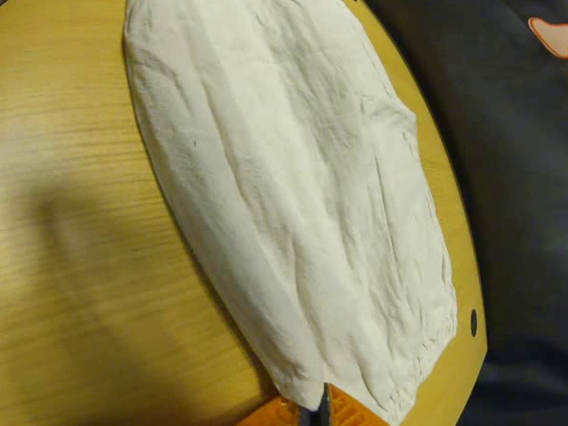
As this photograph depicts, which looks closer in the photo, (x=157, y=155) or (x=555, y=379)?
(x=157, y=155)

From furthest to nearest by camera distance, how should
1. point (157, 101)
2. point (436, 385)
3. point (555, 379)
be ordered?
point (555, 379), point (436, 385), point (157, 101)

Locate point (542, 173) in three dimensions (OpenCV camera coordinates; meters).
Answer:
(0.450, -0.106, 0.389)

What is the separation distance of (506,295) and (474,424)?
425mm

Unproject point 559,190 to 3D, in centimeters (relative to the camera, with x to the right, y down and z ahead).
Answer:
(47.7, -7.4, 37.0)

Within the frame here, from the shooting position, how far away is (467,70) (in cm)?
45.0

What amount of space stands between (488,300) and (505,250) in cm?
13.5

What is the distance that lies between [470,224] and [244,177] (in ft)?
1.832

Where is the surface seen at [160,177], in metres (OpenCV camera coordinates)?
(-0.049, -0.017, 0.113)

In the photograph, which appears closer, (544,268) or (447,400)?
(447,400)

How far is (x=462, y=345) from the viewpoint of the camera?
0.360 metres

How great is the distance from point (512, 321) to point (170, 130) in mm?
694

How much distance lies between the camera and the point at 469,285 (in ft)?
1.419

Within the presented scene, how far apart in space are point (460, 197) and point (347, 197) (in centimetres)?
44.8

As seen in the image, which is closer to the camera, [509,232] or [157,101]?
[157,101]

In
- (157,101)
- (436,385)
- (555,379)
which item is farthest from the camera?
(555,379)

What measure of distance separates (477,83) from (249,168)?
559 millimetres

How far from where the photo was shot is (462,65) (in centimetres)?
45.4

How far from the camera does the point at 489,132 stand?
452 mm

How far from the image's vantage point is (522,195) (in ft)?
1.405

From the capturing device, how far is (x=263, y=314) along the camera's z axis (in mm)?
112

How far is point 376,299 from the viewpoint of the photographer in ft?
0.585

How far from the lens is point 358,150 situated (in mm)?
183
